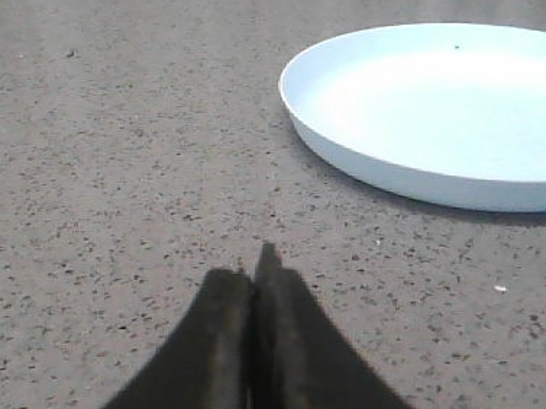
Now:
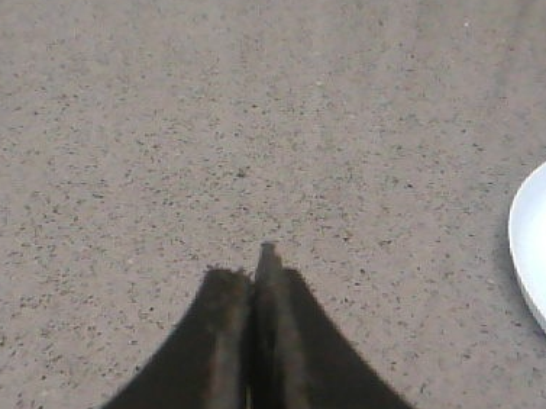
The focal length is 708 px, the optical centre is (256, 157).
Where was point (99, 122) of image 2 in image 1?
[230, 31]
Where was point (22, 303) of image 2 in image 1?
[160, 114]
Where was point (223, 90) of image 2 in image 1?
[346, 17]
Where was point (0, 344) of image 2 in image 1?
[140, 134]
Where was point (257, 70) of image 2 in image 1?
[377, 8]
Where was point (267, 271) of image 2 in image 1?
on the gripper
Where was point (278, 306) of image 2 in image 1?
on the gripper
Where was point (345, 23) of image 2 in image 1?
out of view
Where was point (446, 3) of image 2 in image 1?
out of view
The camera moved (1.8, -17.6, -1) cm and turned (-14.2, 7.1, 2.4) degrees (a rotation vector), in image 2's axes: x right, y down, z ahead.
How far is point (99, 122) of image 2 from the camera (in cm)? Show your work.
Same point in image 1: (230, 31)
Lens distortion: small
Corrected for the turn = (230, 31) rotated by (14.2, -7.1, -2.4) degrees = (125, -163)
Shift in y = -163 − 122 = -285 px
Pixels from centre = -163 − 157 = -320 px
Depth = (focal length × move down − pixels from centre × move ahead) / shift = (708 × (-17.6) − (-320) × (-1)) / (-285) = (-12460.8 − 320) / (-285) = -12780.8 / (-285) = 44.8 cm
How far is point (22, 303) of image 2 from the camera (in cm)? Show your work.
Same point in image 1: (160, 114)
Lens distortion: small
Corrected for the turn = (160, 114) rotated by (14.2, -7.1, -2.4) degrees = (56, -66)
Shift in y = -66 − 303 = -369 px
Pixels from centre = -66 − 157 = -223 px
Depth = (focal length × move down − pixels from centre × move ahead) / shift = (708 × (-17.6) − (-223) × (-1)) / (-369) = (-12460.8 − 223) / (-369) = -12683.8 / (-369) = 34.4 cm
